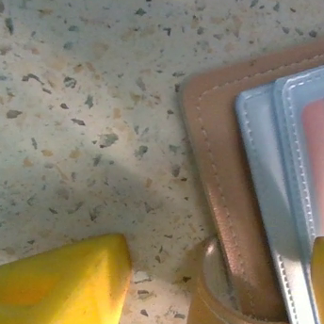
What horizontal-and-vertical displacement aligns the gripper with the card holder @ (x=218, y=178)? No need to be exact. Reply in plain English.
Correction is 0 millimeters right and 20 millimeters up.
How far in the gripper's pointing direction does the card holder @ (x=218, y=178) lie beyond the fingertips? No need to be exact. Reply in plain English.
Roughly 6 millimeters.
